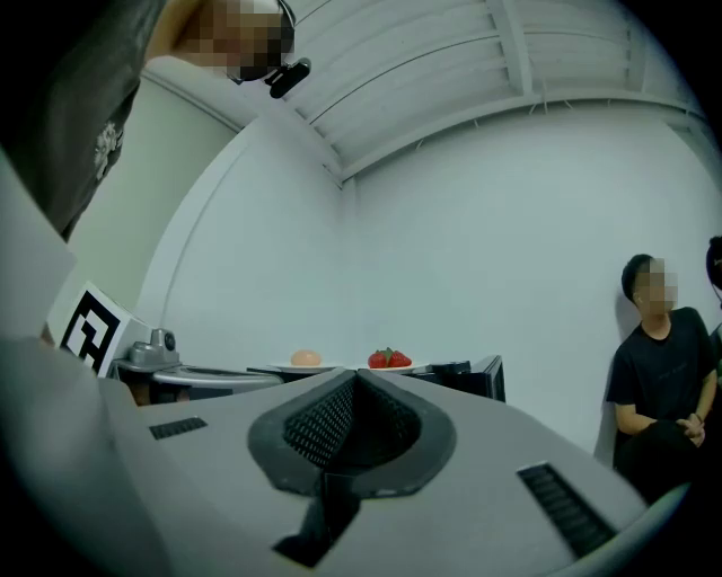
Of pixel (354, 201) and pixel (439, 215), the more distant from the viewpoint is pixel (354, 201).
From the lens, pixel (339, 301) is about 1133 mm away.
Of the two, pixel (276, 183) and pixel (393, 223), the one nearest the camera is pixel (276, 183).
